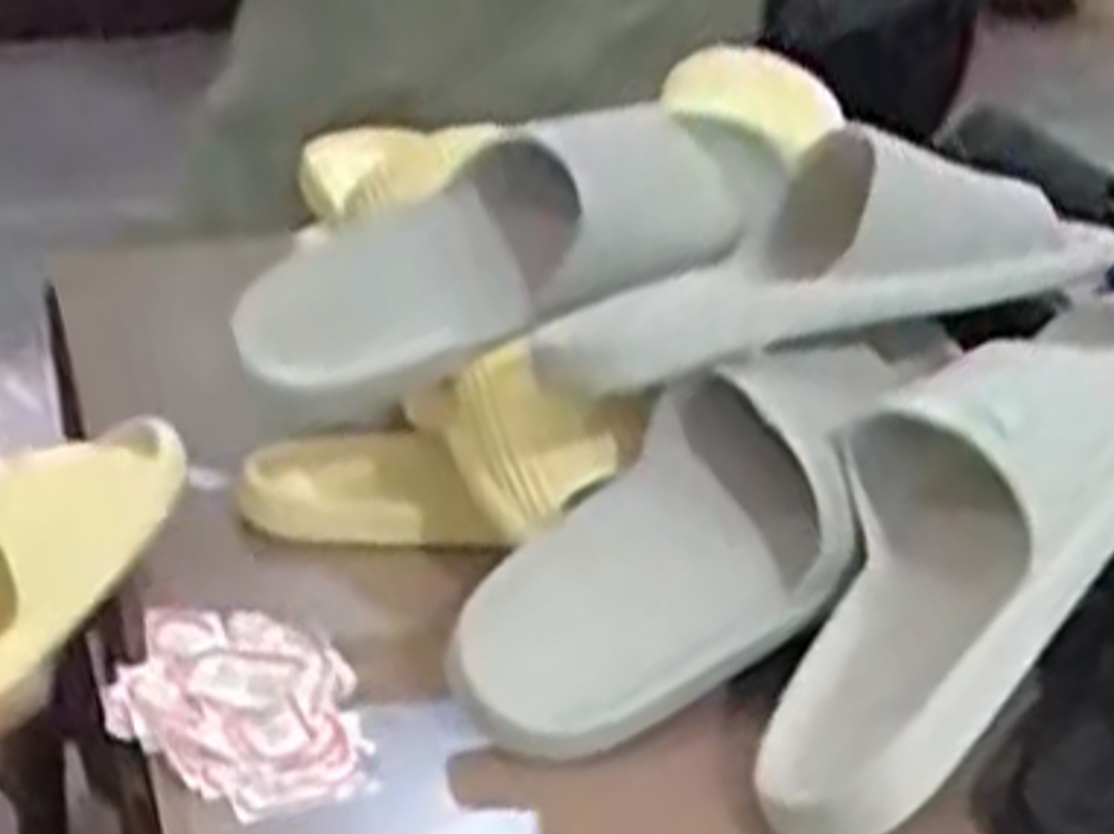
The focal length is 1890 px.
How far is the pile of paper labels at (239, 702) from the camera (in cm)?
78.9
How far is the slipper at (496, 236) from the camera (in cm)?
92.9
